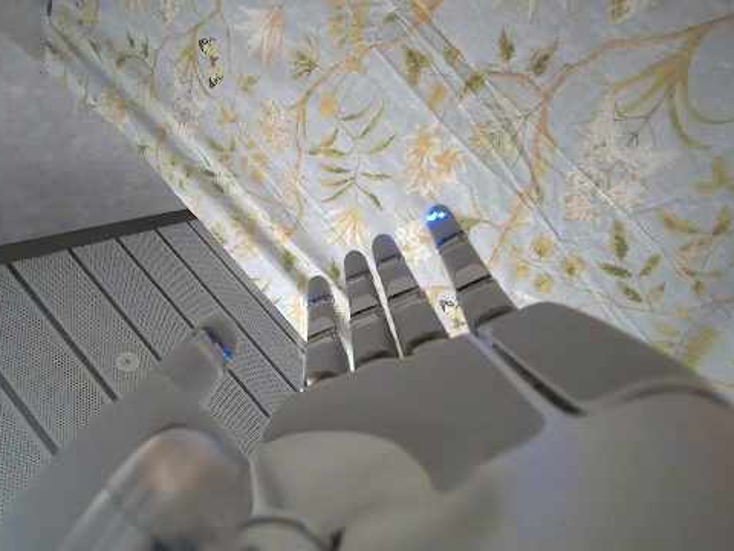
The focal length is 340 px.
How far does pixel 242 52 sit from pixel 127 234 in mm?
1278

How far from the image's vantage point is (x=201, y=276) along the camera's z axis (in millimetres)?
1677

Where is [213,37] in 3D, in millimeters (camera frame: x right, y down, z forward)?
(-311, -439, 669)

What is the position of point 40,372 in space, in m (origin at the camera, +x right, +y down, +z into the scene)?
(-1.052, 0.287, 0.999)

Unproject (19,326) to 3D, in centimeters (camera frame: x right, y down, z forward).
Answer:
(-116.4, 15.7, 103.5)

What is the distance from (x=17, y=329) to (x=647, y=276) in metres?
1.644

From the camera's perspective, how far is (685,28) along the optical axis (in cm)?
44.4

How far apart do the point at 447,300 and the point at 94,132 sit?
1347mm

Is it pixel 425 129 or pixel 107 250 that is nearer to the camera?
pixel 425 129

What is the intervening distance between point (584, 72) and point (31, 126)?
4.708 feet

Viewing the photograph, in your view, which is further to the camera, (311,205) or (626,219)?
(311,205)

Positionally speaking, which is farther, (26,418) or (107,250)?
(107,250)

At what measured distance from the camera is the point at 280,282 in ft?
2.504

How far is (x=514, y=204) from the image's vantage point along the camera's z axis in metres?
0.555

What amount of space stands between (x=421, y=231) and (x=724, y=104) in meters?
0.387

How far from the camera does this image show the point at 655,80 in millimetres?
464

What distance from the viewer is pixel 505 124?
1.743 feet

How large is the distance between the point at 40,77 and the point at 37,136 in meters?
0.188

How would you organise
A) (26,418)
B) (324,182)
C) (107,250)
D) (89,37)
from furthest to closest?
(107,250)
(26,418)
(89,37)
(324,182)

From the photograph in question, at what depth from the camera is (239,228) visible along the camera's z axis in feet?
2.507

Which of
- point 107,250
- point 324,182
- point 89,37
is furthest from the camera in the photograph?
point 107,250

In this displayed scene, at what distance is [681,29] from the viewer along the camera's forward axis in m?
0.446

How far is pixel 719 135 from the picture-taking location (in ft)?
1.506
